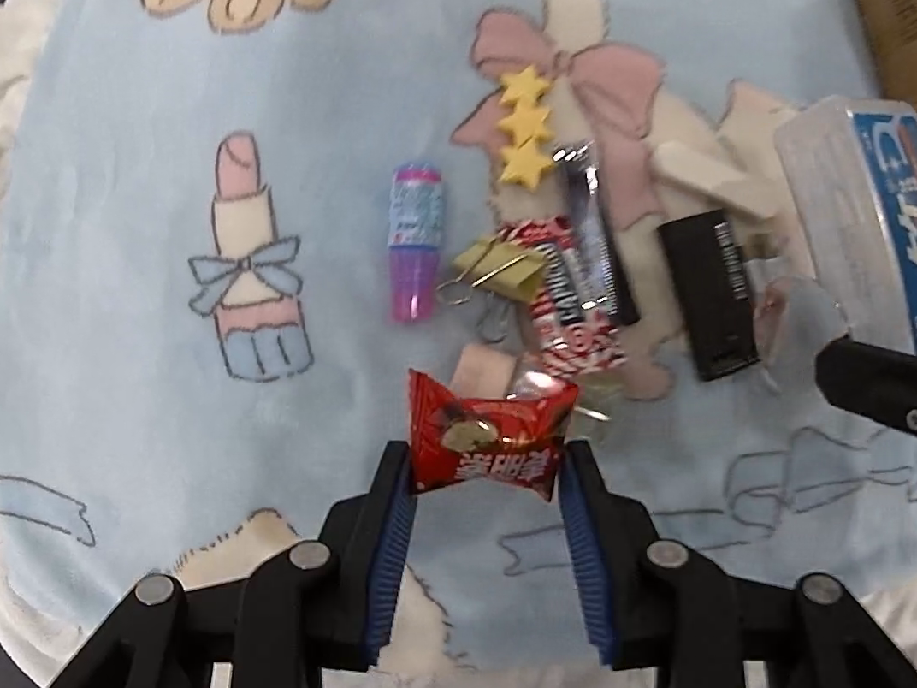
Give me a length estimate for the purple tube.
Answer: 5.3 cm
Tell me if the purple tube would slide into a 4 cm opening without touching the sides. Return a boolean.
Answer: true
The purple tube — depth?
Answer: 16.8 cm
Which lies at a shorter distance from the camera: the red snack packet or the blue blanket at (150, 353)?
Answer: the red snack packet
